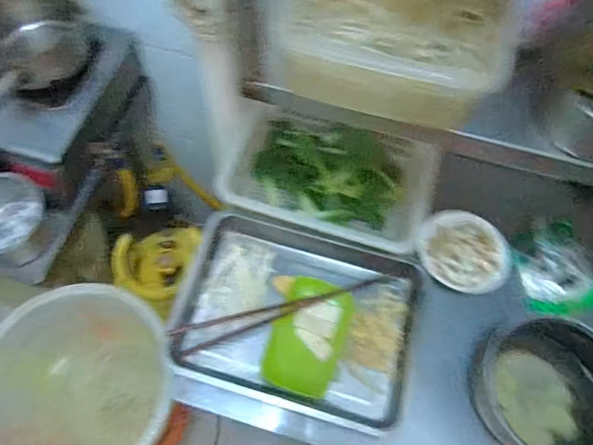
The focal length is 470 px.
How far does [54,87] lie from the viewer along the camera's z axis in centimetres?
83.7

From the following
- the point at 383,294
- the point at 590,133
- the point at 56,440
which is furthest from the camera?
the point at 56,440

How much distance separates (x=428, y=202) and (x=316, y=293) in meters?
0.25

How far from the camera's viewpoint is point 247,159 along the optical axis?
87.4cm

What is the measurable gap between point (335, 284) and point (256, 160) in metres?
0.27

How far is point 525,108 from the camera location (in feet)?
1.70

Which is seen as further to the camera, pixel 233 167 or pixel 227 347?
pixel 233 167

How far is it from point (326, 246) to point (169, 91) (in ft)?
1.73

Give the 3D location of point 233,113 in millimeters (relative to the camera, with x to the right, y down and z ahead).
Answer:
(-112, -192, 838)

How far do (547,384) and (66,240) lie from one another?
2.775 ft

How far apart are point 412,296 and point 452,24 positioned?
46.4 centimetres

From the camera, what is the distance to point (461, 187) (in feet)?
2.80

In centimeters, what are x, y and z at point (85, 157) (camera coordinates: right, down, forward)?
(-39.3, -12.0, 87.1)

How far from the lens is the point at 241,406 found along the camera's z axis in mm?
727

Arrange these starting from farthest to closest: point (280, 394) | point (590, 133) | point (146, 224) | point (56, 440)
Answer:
point (146, 224) → point (56, 440) → point (280, 394) → point (590, 133)

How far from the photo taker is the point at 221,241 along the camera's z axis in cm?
81.8

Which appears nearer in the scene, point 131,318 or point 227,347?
point 227,347

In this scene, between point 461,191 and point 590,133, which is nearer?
point 590,133

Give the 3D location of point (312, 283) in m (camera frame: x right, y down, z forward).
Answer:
(0.027, 0.104, 0.817)

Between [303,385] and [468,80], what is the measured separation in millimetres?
508

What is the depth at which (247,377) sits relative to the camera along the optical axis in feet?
2.43

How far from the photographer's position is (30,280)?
0.86 metres

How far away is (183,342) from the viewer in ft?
2.45
